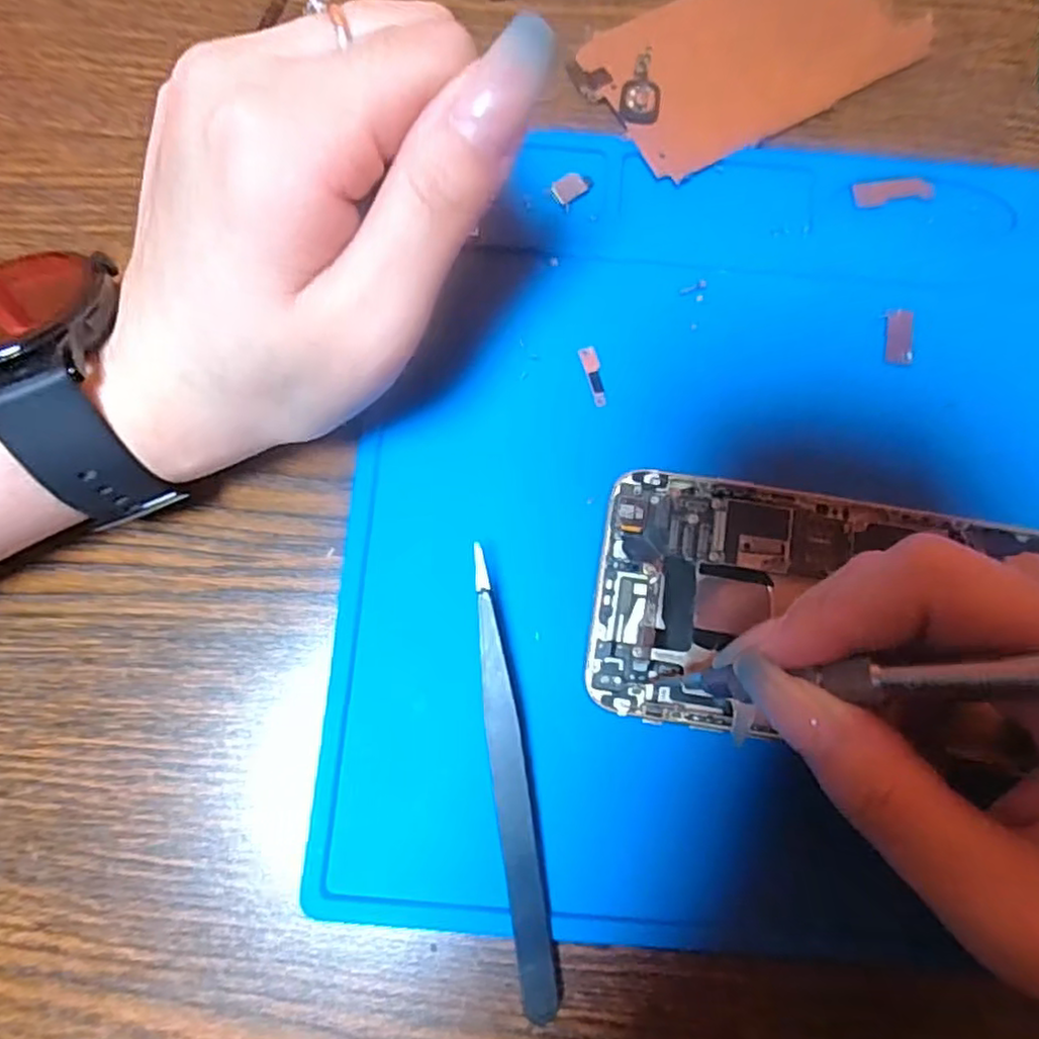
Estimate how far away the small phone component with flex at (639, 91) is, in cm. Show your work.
Edge pixels: (649, 48), (636, 124)
Physical span across the line of sight ≈ 2.5 cm
Apparent span = √((649 − 636)² + (124 − 48)²) = 77 px
Focal length ≈ 680 px
Distance from the camera = focal length × physical span ÷ apparent span = 680 × 2.5 ÷ 77 = 22.1 cm
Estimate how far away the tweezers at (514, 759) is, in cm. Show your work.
Edge pixels: (480, 544), (545, 1025)
Physical span across the line of sight ≈ 12.3 cm
Apparent span = √((545 − 480)² + (1025 − 544)²) = 485 px
Distance from the camera = focal length × physical span ÷ apparent span = 680 × 12.3 ÷ 485 = 17.2 cm
